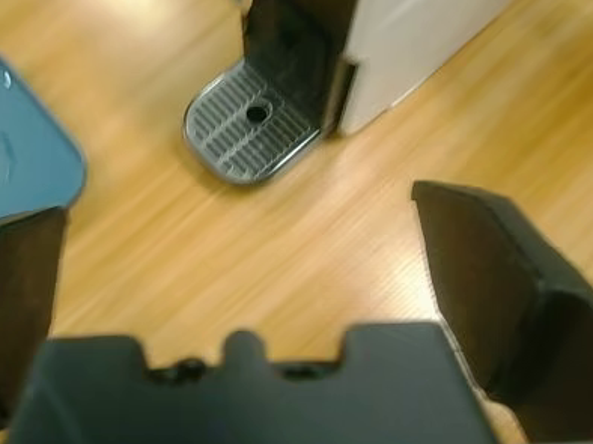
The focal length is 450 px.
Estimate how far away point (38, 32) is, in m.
0.383
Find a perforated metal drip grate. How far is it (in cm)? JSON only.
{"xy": [244, 128], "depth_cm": 32.1}
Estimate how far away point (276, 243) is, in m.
0.325
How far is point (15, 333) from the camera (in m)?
0.093
